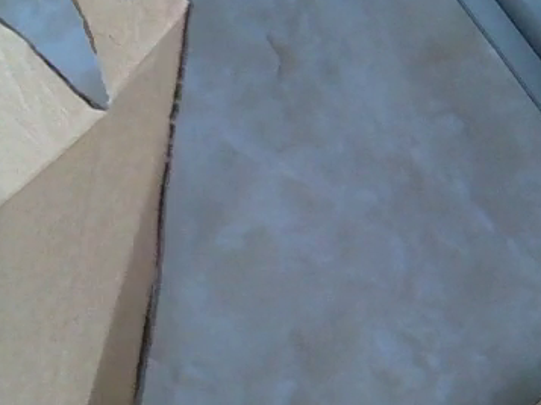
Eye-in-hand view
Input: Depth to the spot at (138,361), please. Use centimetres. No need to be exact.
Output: The spot at (138,361) sits 9 cm from the camera.
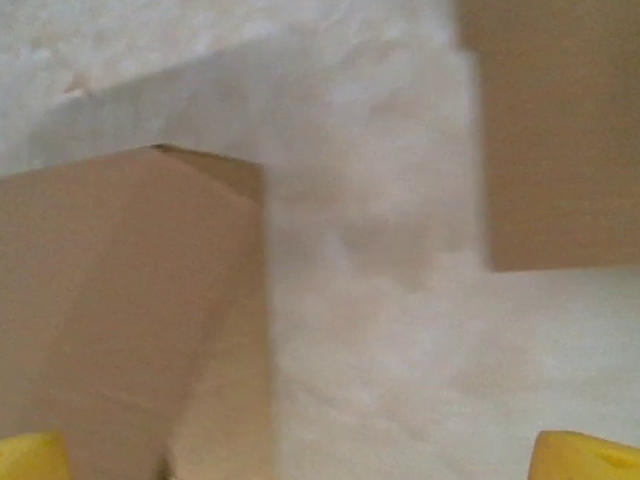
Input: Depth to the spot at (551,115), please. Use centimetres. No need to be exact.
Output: The spot at (551,115) sits 16 cm from the camera.
